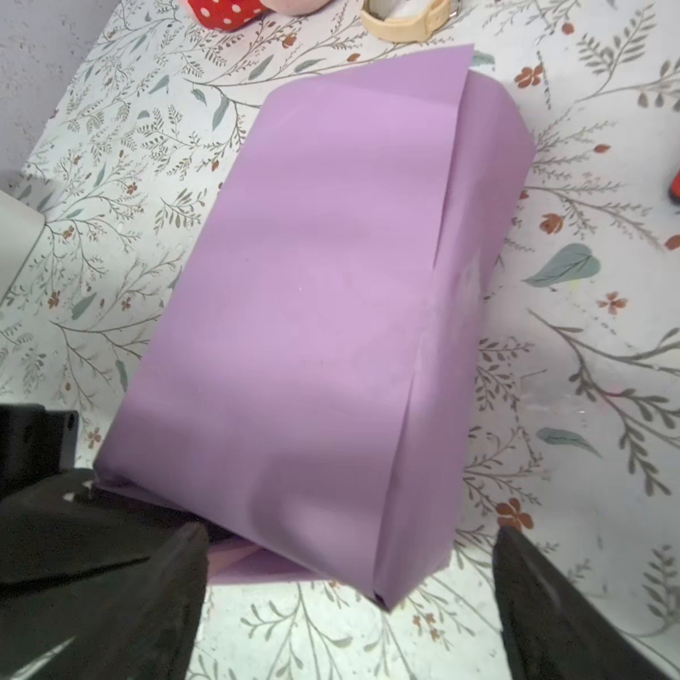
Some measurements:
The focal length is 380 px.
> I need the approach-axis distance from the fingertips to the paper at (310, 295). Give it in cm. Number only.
7.2
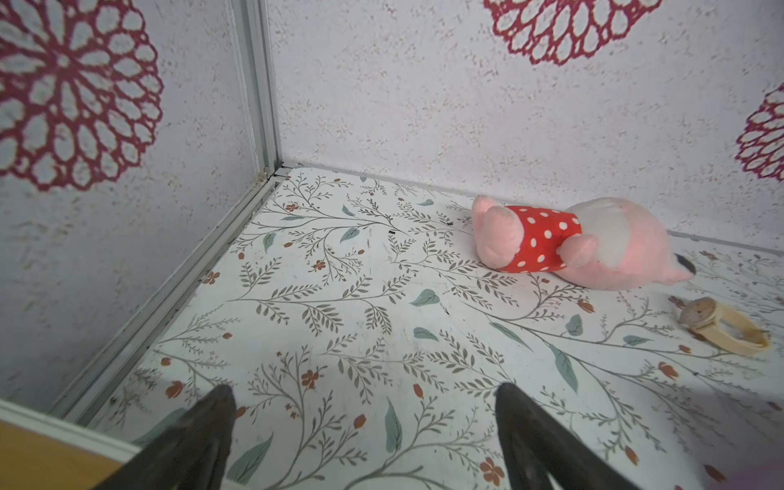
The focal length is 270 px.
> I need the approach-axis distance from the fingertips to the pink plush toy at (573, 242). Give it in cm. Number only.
16.0
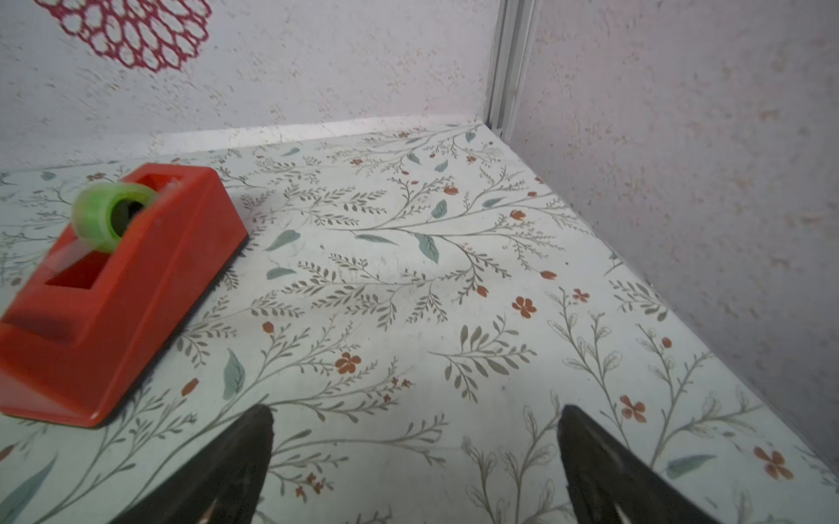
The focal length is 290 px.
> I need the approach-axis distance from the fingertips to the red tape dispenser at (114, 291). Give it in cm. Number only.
7.1
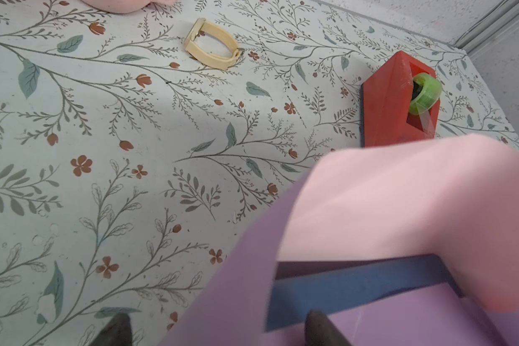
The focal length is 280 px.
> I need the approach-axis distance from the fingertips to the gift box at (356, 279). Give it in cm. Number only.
2.2
